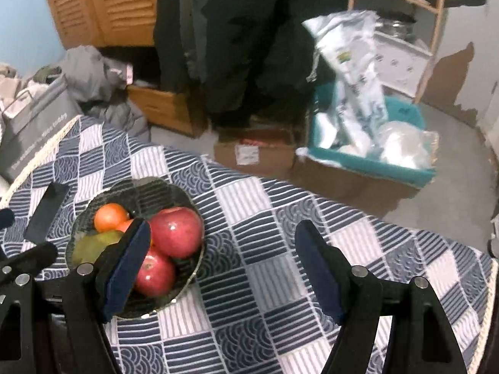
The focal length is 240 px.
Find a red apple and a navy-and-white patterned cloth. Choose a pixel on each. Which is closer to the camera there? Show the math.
Red apple: at (175, 228), depth ≈ 28.0 cm
Navy-and-white patterned cloth: at (247, 340), depth ≈ 24.8 cm
Compare the depths: 24.8 < 28.0
Answer: navy-and-white patterned cloth
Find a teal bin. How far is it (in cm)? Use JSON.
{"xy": [400, 111], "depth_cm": 55.6}
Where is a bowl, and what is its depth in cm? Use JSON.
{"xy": [146, 197], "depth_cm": 40.6}
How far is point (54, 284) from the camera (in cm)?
6.4
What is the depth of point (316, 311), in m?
0.269
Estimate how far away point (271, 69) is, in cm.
59.1
